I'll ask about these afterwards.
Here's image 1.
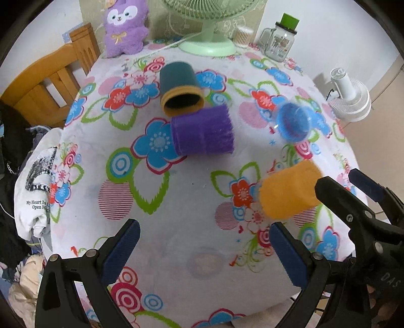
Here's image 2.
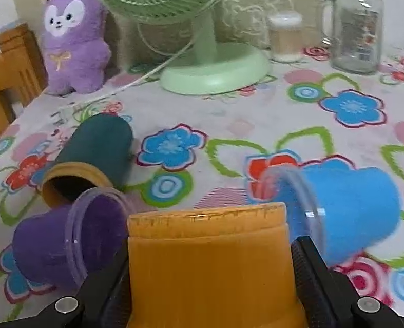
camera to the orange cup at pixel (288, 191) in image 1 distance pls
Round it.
15 cm
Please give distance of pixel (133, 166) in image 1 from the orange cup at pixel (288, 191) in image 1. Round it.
20 cm
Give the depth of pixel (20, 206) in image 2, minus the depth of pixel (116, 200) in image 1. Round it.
12 cm
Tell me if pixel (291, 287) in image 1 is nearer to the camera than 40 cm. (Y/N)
Y
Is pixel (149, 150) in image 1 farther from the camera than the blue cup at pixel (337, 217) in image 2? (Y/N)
Y
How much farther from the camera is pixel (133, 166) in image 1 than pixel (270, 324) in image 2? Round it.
13 cm
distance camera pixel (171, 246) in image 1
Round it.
18 cm
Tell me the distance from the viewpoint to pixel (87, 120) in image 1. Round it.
23 cm
